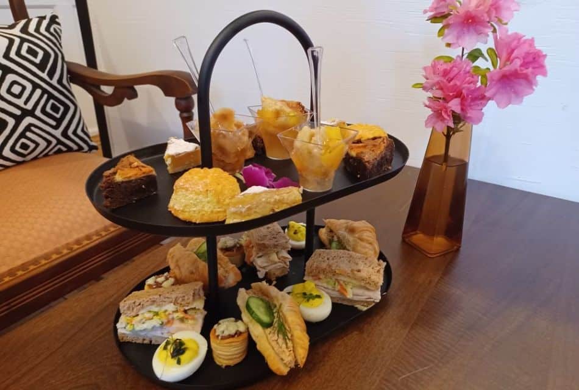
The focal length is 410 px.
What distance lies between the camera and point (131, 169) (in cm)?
58

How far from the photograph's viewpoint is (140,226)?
0.51 metres

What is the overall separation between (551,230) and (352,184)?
58cm

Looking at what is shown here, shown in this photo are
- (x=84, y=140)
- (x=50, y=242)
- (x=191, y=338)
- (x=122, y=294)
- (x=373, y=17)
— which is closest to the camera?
(x=191, y=338)

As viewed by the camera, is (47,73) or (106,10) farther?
(106,10)

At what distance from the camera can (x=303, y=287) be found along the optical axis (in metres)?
0.66

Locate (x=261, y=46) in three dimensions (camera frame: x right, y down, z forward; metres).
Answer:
(-0.10, -0.51, 1.41)

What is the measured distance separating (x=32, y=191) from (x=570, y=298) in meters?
1.26

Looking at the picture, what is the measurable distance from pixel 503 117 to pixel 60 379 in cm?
111

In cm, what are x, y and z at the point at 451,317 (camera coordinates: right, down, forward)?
(26, 20, 67)

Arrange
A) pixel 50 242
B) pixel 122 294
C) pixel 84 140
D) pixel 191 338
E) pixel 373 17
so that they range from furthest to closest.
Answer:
pixel 84 140 → pixel 373 17 → pixel 50 242 → pixel 122 294 → pixel 191 338

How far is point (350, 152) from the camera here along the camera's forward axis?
682 millimetres

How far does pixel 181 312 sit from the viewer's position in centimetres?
60

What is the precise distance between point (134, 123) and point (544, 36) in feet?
5.54

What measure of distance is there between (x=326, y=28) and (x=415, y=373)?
3.36 feet

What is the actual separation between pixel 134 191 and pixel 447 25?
0.58 metres

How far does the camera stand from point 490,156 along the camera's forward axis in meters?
1.14

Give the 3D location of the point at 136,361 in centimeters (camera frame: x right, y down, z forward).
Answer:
(-21, 23, 56)

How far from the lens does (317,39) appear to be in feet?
4.23

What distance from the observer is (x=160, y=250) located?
854 mm

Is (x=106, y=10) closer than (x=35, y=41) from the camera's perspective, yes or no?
No

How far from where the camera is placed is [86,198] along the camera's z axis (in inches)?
43.2
